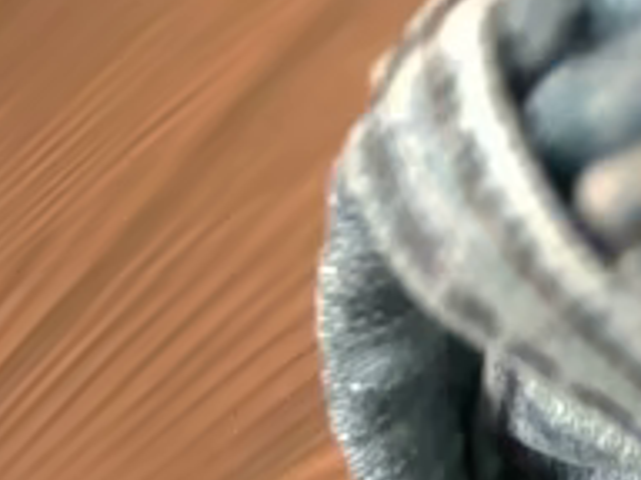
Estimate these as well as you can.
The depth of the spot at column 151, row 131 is 14.8 in.
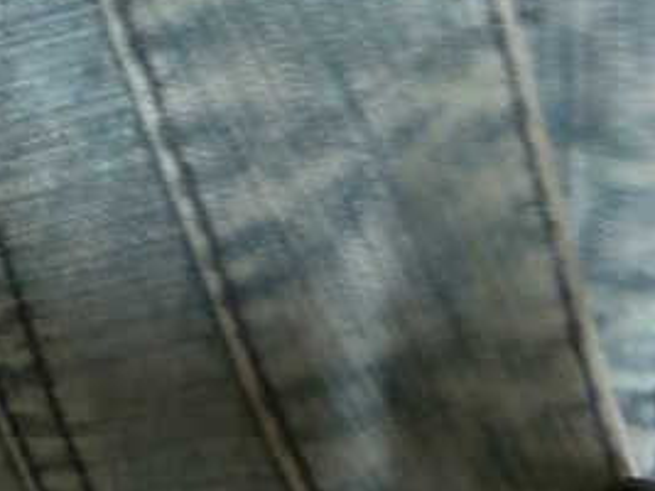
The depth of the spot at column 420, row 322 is 3.6 in.
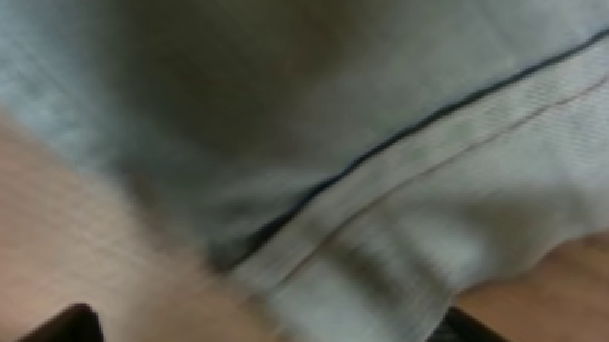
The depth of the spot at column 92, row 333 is 3.6 in.
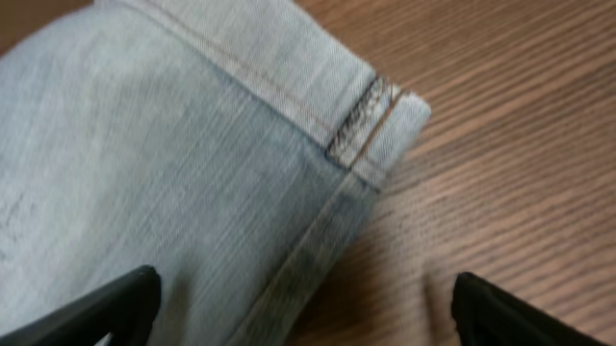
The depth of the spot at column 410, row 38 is 6.0 in.
